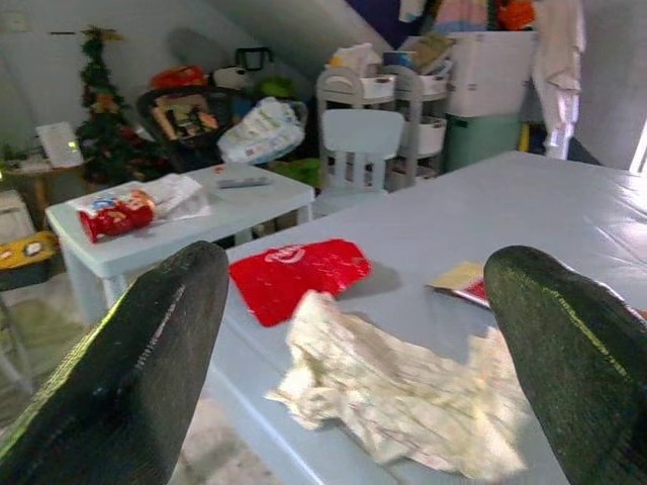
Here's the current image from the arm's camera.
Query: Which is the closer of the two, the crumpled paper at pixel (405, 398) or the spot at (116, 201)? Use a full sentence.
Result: Between the crumpled paper at pixel (405, 398) and the spot at (116, 201), the one more in the foreground is the crumpled paper at pixel (405, 398).
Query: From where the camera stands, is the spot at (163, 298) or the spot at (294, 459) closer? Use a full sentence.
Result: Depth-wise, of the spot at (163, 298) and the spot at (294, 459), the nearer is the spot at (163, 298).
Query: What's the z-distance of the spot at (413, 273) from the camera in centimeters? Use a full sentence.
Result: The z-distance from the camera to the spot at (413, 273) is 40 centimetres.
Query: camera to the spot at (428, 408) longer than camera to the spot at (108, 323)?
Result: Yes.
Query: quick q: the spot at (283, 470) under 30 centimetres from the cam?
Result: Yes.
